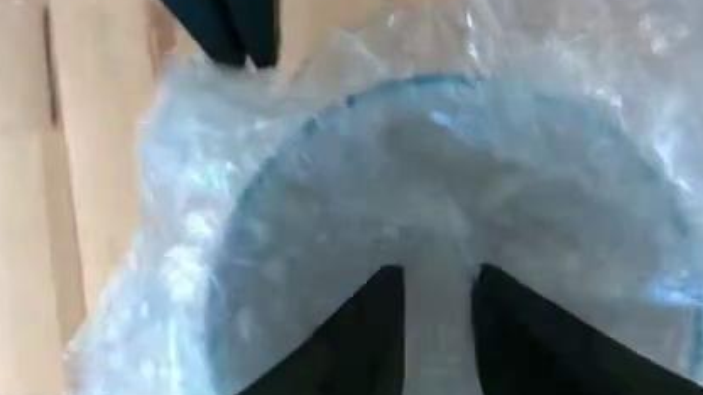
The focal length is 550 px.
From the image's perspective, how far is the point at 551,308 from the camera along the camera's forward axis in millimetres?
82

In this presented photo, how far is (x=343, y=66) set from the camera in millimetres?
194

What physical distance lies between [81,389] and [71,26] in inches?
5.23

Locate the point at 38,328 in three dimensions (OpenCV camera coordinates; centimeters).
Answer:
(-11.6, 4.9, 21.2)

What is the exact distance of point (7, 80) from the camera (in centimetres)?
20.6

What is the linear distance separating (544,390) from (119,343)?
0.585 ft

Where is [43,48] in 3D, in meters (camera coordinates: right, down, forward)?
(-0.110, -0.054, 0.204)

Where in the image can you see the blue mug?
(462,146)

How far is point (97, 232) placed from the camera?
20.8cm

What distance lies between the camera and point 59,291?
210 millimetres

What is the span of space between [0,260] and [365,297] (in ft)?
0.595

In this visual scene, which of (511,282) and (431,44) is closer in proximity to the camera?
(511,282)

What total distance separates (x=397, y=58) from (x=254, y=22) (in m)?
0.102

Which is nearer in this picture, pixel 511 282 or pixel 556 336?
pixel 556 336

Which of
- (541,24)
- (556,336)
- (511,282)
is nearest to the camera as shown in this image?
(556,336)

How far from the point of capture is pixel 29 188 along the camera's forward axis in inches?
8.21

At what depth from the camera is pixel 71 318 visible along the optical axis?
0.210 meters

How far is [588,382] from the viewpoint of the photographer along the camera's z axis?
6.1cm
